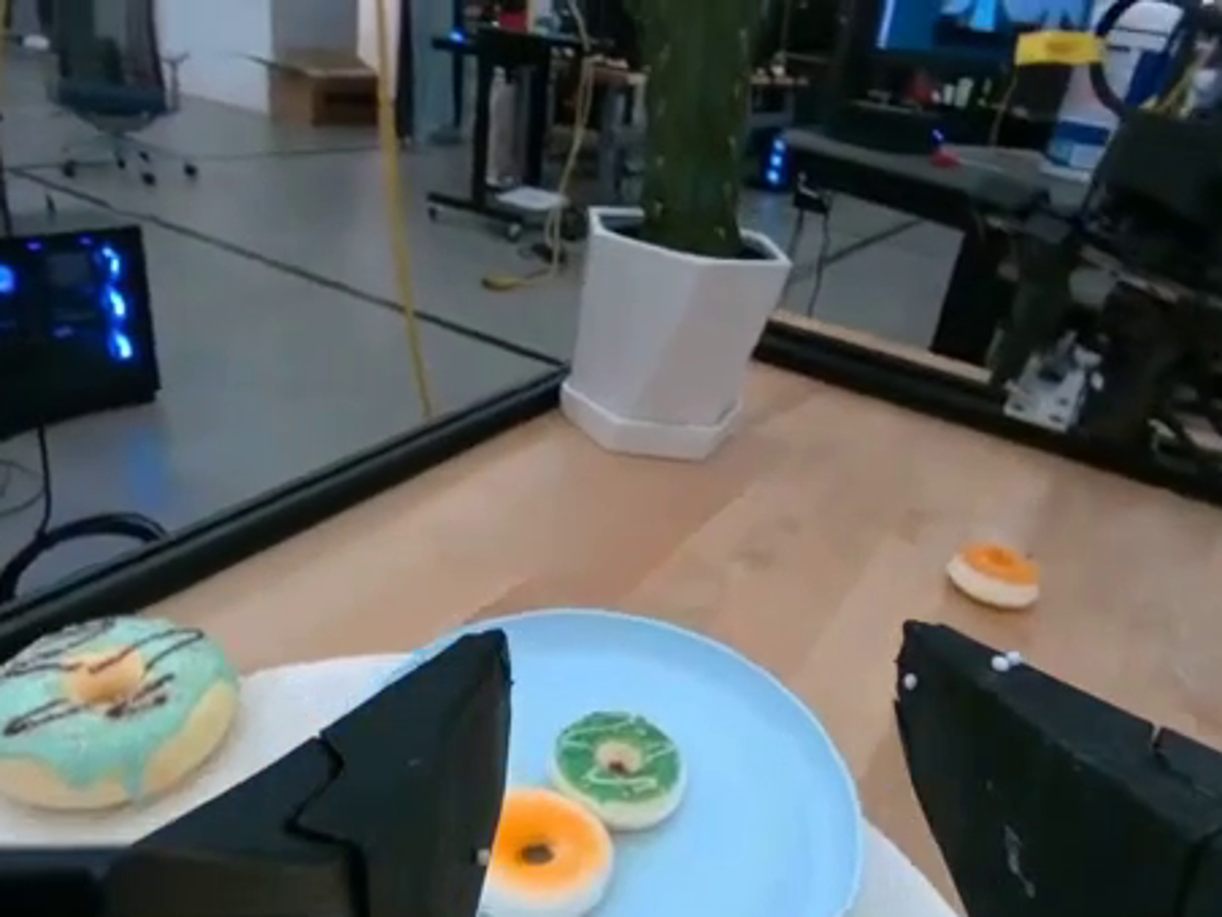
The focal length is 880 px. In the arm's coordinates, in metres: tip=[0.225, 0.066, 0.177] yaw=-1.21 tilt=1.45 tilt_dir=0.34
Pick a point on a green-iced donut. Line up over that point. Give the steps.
Green-iced donut: at (617, 769)
Where the gripper would land: below the image
Offset right in the image ≈ 0.018 m
Offset up in the image ≈ 0.152 m
Image right, in the arm's axes = (cos(yaw), sin(yaw)) = (cos(-1.21), sin(-1.21)) = (0.353, -0.936)
Image up, in the arm's axes = (-sin(yaw), cos(yaw)) = (0.936, 0.353)
Move = offset right × image right + offset up × image up = 0.018 × (0.353, -0.936) + 0.152 × (0.936, 0.353) = (0.149, 0.037) m
Target = tip + move = (0.225, 0.066) + (0.149, 0.037) = (0.374, 0.103) m
Distance to move = √(0.149² + 0.037²) = 0.154 m
Lined up before moving (within 0.02 m)? 0.154 ≥ 0.02, so no
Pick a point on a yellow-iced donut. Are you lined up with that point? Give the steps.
Yellow-iced donut: at (996, 577)
Where the gripper would land: below the image
Offset right in the image ≈ 0.227 m
Offset up in the image ≈ 0.322 m
Image right, in the arm's axes = (cos(yaw), sin(yaw)) = (cos(-1.21), sin(-1.21)) = (0.353, -0.936)
Image up, in the arm's axes = (-sin(yaw), cos(yaw)) = (0.936, 0.353)
Move = offset right × image right + offset up × image up = 0.227 × (0.353, -0.936) + 0.322 × (0.936, 0.353) = (0.382, -0.099) m
Target = tip + move = (0.225, 0.066) + (0.382, -0.099) = (0.607, -0.033) m
Distance to move = √(0.382² + (-0.099)²) = 0.395 m
Lined up (within 0.02 m)? 0.395 ≥ 0.02, so no
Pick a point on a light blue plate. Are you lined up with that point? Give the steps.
Light blue plate: at (736, 877)
Where the gripper would land: below the image
Offset right in the image ≈ 0.063 m
Offset up in the image ≈ 0.124 m
Image right, in the arm's axes = (cos(yaw), sin(yaw)) = (cos(-1.21), sin(-1.21)) = (0.353, -0.936)
Image up, in the arm's axes = (-sin(yaw), cos(yaw)) = (0.936, 0.353)
Move = offset right × image right + offset up × image up = 0.063 × (0.353, -0.936) + 0.124 × (0.936, 0.353) = (0.138, -0.015) m
Target = tip + move = (0.225, 0.066) + (0.138, -0.015) = (0.363, 0.051) m
Distance to move = √(0.138² + (-0.015)²) = 0.139 m
Lined up (within 0.02 m)? 0.139 ≥ 0.02, so no
